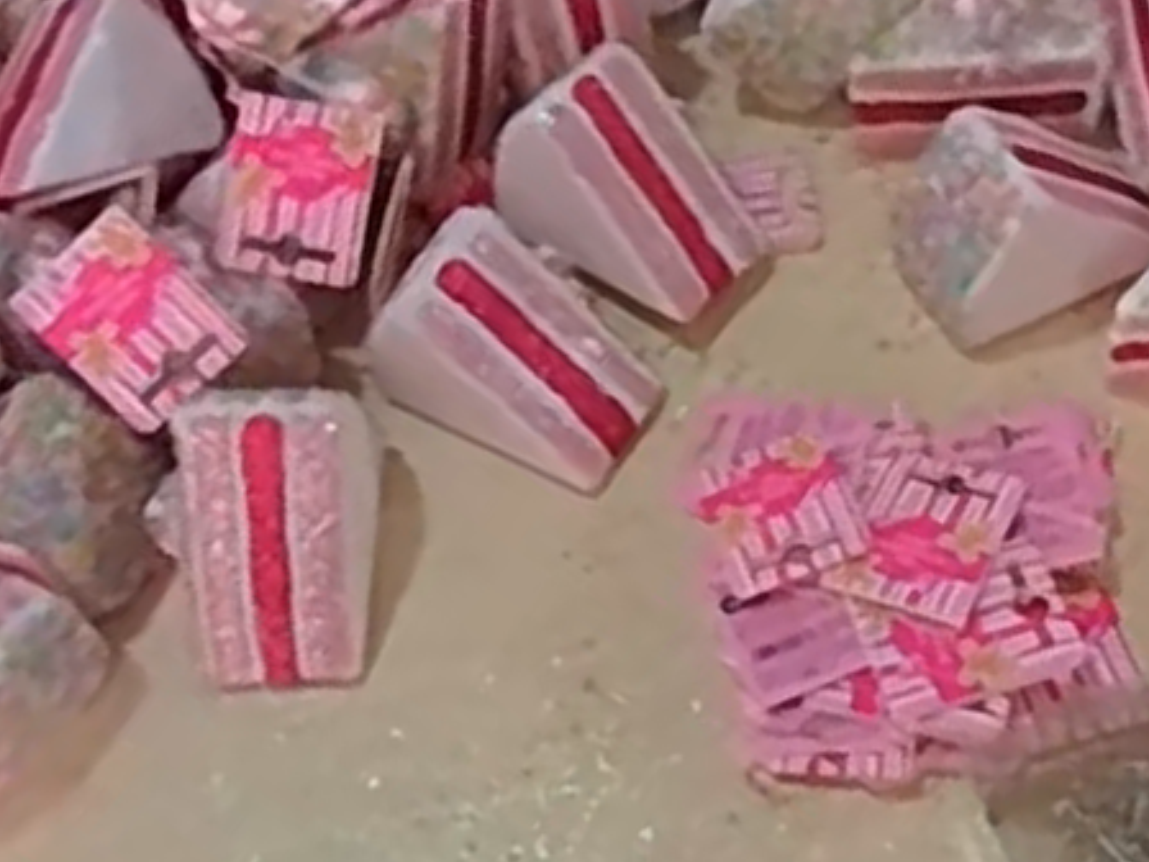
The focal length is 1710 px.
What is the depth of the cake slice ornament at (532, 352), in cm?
56.1
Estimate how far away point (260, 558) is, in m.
0.496
